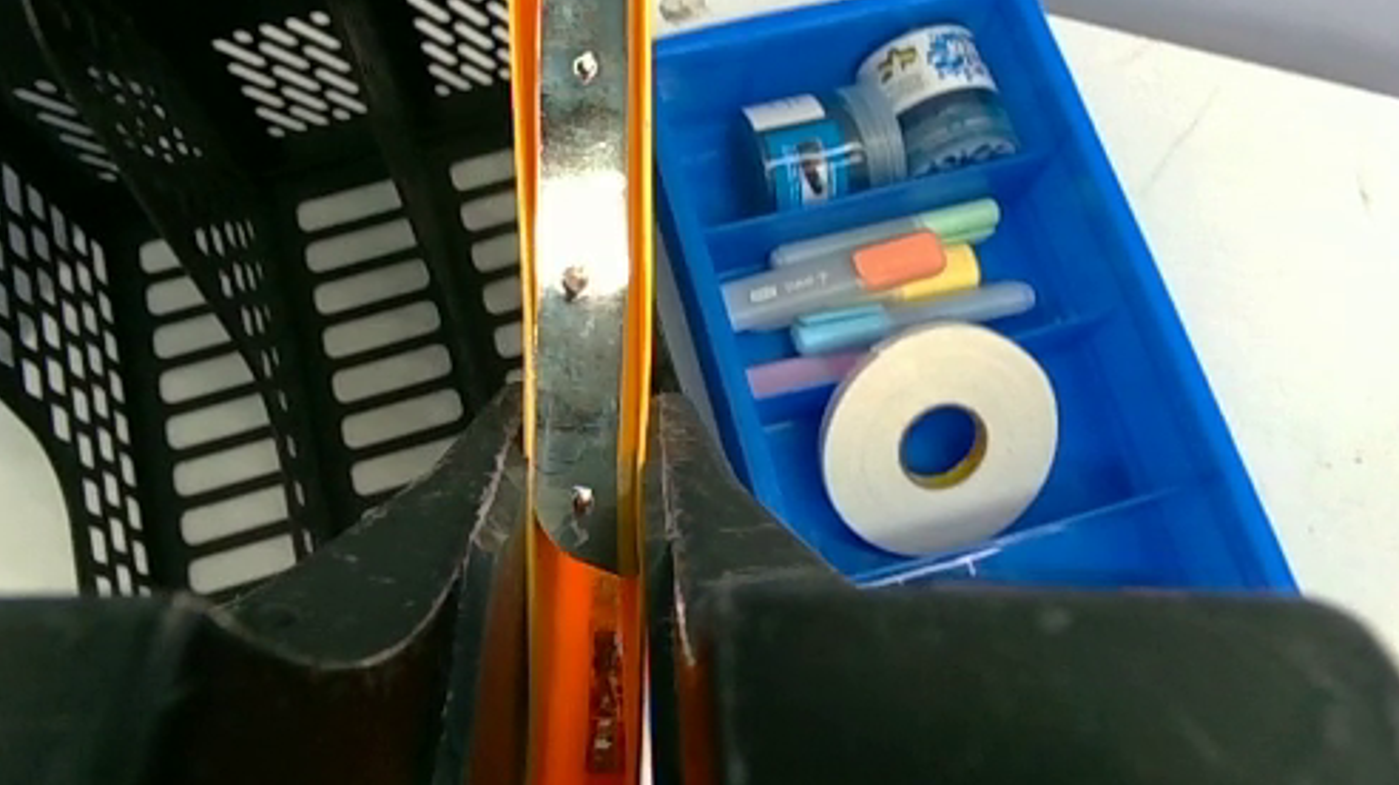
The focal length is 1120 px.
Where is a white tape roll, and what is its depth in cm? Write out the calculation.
Position in the image: (925, 371)
Edges: (823, 439), (1056, 439)
Span in pixels = 1056 − 823 = 233 px
True span ≈ 10.7 cm
Depth = focal length × true span ÷ span in pixels = 1120 × 10.7 ÷ 233 = 51.4 cm
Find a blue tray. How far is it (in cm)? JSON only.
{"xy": [1147, 504], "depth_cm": 50.4}
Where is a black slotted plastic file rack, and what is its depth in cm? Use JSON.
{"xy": [129, 58], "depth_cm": 39.2}
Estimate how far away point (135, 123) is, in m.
0.38
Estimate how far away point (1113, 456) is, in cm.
52.8
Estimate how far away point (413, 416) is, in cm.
54.1
